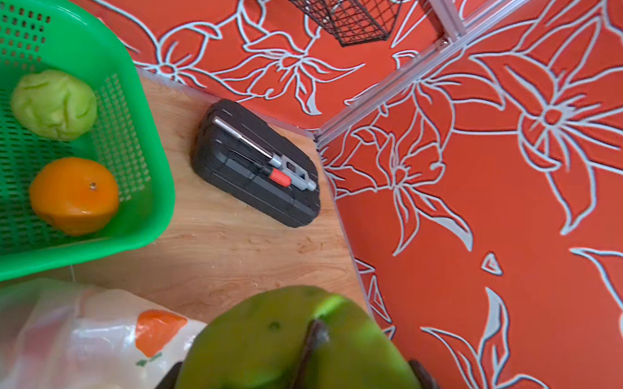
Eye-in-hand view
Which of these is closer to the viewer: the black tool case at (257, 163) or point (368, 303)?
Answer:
the black tool case at (257, 163)
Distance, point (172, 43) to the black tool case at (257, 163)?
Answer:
22.6 cm
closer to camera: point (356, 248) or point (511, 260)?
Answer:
point (511, 260)
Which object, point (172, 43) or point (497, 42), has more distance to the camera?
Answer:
point (497, 42)
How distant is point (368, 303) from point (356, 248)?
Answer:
13.6 cm
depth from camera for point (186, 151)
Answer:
48.8 cm
